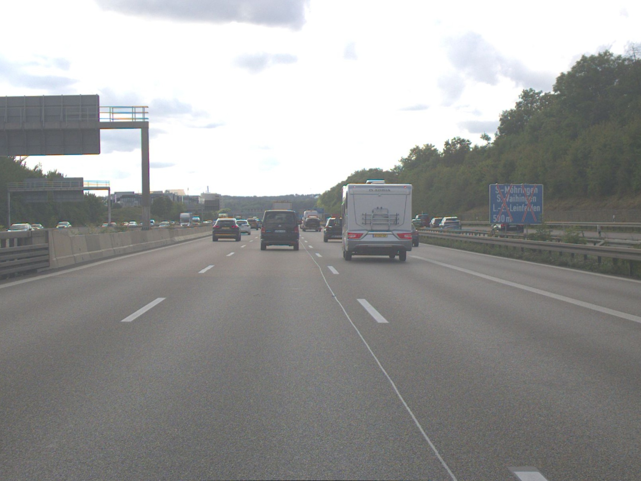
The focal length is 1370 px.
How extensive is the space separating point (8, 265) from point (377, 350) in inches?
753

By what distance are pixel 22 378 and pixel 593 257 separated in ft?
114

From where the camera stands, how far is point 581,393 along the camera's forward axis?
12.2 m

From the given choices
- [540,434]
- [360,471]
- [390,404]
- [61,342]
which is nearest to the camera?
[360,471]

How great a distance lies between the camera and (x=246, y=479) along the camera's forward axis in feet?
26.4

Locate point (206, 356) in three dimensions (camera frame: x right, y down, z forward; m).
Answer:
(-1.24, 1.26, 14.99)

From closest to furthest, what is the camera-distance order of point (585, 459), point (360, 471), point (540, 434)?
point (360, 471)
point (585, 459)
point (540, 434)

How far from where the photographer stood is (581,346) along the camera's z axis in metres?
16.6

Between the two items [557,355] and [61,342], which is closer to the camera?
[557,355]

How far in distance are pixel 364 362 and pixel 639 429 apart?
4.70 metres

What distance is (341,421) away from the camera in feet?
34.2

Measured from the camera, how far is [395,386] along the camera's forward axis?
12.5 meters

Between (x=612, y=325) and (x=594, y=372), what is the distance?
612 centimetres

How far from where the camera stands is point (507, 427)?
1002 cm

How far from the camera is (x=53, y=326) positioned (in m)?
18.8

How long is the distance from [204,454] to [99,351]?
275 inches

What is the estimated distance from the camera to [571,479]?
7994 mm

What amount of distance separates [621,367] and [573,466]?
6.04 metres

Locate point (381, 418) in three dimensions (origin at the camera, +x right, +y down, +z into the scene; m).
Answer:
(0.47, 1.35, 10.55)

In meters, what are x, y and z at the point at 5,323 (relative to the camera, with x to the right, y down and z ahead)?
(-4.49, 1.17, 19.48)

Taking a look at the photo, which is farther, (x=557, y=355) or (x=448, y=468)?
(x=557, y=355)

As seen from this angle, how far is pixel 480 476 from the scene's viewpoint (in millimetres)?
8157

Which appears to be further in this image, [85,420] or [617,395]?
[617,395]
